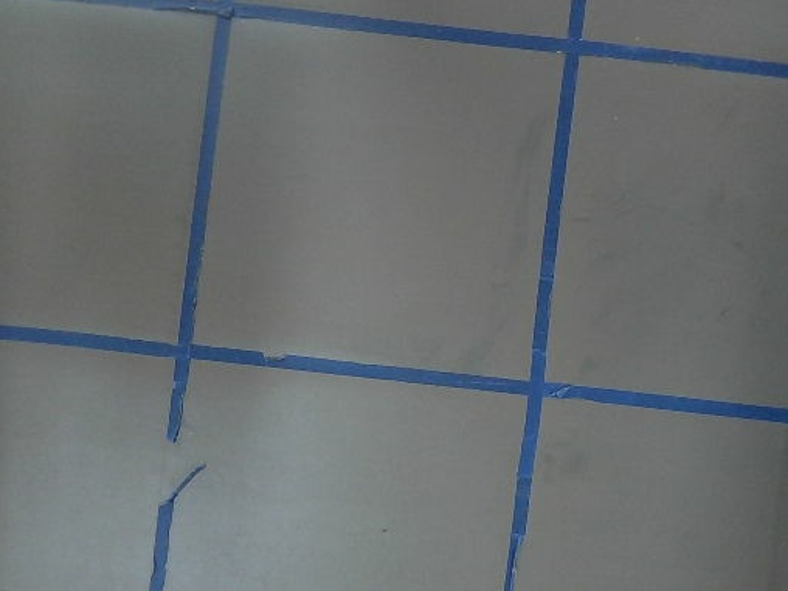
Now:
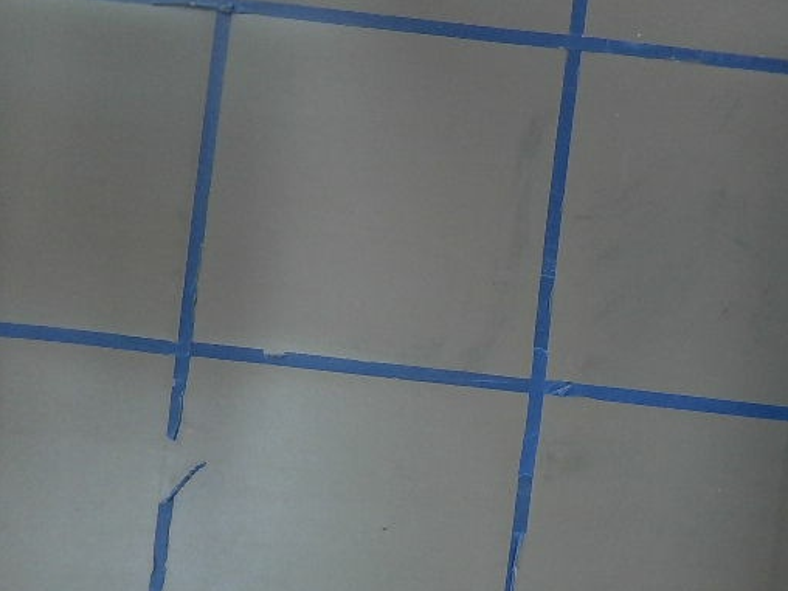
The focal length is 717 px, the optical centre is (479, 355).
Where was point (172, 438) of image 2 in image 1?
[173, 440]
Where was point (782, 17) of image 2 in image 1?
[779, 21]
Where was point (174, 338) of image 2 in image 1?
[174, 341]
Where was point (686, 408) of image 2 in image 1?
[684, 410]
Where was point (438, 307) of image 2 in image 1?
[437, 310]
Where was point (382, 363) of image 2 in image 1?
[381, 366]
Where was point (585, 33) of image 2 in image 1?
[583, 37]
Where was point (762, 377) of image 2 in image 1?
[760, 379]
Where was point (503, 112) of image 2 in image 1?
[502, 115]
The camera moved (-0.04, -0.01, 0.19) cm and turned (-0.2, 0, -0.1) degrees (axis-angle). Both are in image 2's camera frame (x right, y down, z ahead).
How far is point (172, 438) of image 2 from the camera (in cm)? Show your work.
In image 1: (173, 440)
Lens distortion: small
With the camera's turn undone = (173, 440) rotated by (0.2, 0, 0.1) degrees = (173, 437)
Disparity in x = 173 - 172 = 1 px, too small to triangulate
Depth ≈ 49.6 cm
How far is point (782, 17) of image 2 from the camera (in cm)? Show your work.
In image 1: (779, 21)
Lens distortion: small
With the camera's turn undone = (779, 21) rotated by (0.2, 0, 0.1) degrees = (780, 18)
Disparity in x = 780 - 782 = -2 px, too small to triangulate
Depth ≈ 49.4 cm
